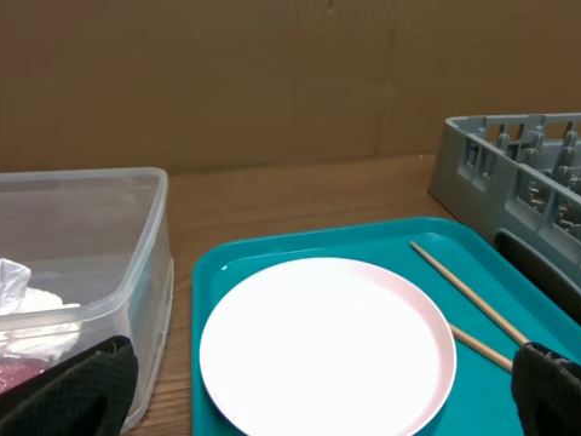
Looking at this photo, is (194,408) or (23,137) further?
(23,137)

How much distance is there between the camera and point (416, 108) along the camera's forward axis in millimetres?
627

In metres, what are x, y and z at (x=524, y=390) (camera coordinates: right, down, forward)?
(0.054, 0.040, 0.086)

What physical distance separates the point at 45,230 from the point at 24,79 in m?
0.261

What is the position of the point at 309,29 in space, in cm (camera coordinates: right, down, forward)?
(2.7, -26.0, 54.2)

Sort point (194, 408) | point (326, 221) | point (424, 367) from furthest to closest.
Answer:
point (326, 221) > point (424, 367) > point (194, 408)

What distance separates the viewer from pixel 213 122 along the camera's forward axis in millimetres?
583

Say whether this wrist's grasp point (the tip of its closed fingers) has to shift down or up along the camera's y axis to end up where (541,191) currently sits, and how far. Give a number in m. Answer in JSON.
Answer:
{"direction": "up", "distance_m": 0.060}

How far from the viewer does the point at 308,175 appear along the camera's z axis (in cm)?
60.3

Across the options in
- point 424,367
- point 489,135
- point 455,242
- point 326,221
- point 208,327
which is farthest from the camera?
point 489,135

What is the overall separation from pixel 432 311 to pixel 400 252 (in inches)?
4.49

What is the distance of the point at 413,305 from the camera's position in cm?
32.6

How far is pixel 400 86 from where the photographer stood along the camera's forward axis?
605mm

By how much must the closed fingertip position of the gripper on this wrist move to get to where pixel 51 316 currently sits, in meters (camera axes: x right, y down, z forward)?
(-0.125, 0.015, 0.109)

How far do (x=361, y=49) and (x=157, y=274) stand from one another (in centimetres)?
44.0

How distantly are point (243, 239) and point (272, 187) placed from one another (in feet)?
0.550

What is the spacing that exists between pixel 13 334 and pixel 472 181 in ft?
1.413

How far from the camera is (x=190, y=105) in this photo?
1.853 feet

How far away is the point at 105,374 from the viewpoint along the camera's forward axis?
0.283ft

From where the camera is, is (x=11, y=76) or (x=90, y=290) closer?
(x=90, y=290)

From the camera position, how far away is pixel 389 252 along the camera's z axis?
418 millimetres

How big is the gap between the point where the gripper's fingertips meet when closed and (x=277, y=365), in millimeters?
209

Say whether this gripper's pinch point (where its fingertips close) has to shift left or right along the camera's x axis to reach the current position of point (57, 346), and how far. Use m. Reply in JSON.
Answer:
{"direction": "left", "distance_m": 0.128}

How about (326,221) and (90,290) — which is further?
(326,221)

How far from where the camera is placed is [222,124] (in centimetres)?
58.6

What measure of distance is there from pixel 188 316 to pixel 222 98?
13.19 inches

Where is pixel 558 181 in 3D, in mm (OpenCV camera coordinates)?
(367, -51, 503)
